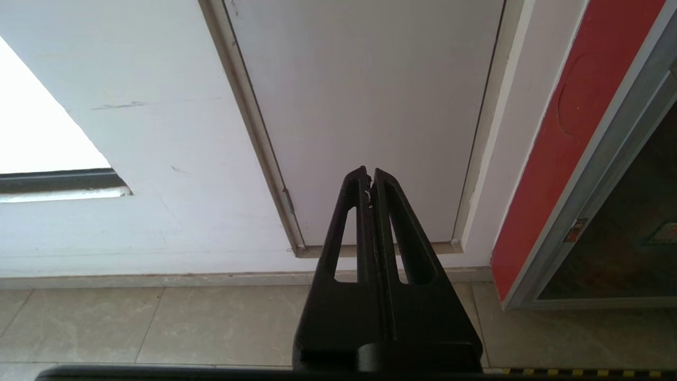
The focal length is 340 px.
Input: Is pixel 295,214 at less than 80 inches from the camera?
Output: Yes
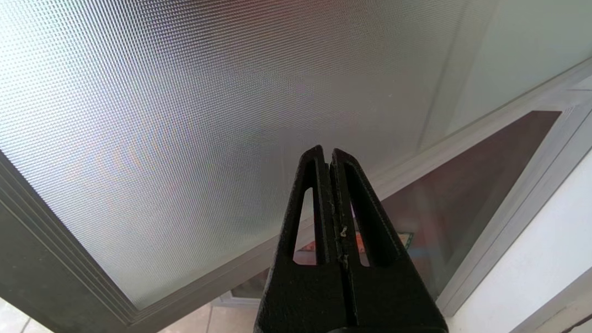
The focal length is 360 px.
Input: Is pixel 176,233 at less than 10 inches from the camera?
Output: Yes
